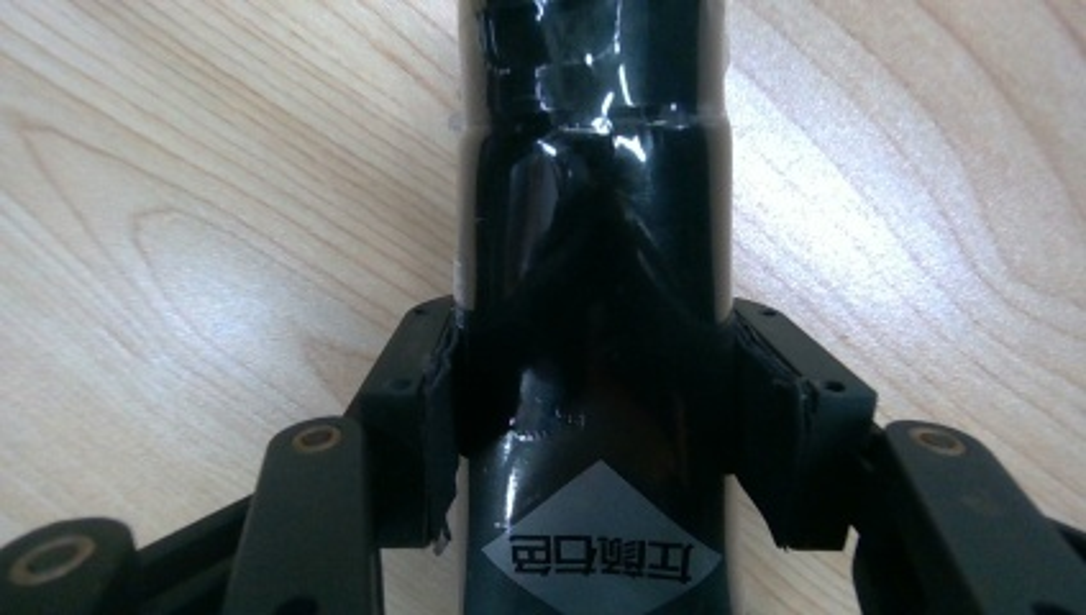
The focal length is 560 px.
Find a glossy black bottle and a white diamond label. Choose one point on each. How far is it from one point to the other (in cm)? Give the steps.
Glossy black bottle: at (592, 301), depth ≈ 7.6 cm
White diamond label: at (598, 552), depth ≈ 8.0 cm
Difference in the image plane ≈ 3.6 cm
Depth difference = 8.0 - 7.6 = 0.4 cm
Total distance = √(difference in the image plane² + depth difference²) = √(3.6² + 0.4²) = 3.6 cm
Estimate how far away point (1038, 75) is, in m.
0.099
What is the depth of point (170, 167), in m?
0.110
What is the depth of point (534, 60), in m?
0.071
